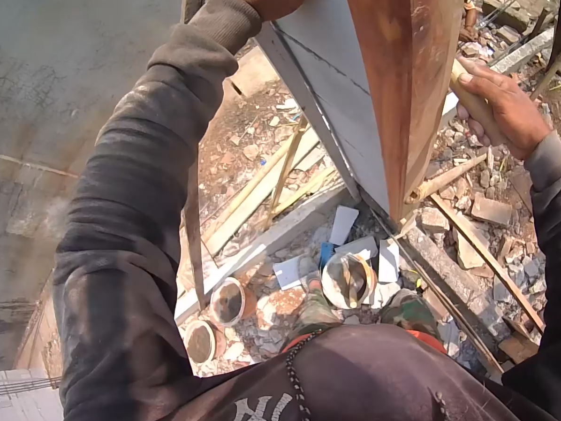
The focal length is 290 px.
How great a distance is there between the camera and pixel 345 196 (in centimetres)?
146.7

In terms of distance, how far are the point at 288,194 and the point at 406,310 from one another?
3.828 ft

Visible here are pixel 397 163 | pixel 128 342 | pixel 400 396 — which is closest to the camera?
pixel 128 342

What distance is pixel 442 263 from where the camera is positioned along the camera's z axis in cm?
113.4

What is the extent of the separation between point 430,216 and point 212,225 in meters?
1.355

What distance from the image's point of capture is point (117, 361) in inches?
6.77

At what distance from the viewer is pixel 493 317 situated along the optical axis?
989mm

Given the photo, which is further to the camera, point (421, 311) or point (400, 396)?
point (421, 311)

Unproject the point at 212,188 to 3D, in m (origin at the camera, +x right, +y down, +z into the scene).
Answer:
(-0.490, -0.161, 2.039)

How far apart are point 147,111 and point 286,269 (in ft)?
4.325

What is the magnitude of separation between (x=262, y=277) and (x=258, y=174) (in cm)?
68.8

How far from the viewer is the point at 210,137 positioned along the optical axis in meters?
2.214

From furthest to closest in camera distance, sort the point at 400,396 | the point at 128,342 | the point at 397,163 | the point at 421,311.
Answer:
the point at 421,311, the point at 397,163, the point at 400,396, the point at 128,342

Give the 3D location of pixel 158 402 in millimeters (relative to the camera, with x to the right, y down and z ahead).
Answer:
(-98, 143, 171)

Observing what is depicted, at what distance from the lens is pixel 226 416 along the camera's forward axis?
0.194 metres

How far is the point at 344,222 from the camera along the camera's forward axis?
57.37 inches

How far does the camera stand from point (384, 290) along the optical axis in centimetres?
135.7

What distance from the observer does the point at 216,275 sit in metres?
1.632

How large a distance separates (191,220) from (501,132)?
706 mm

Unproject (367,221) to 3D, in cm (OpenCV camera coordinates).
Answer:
(45.4, 5.3, 145.9)

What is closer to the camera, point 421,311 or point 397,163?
point 397,163

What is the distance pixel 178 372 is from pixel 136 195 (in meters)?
0.163

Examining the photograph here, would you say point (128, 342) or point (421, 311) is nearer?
point (128, 342)
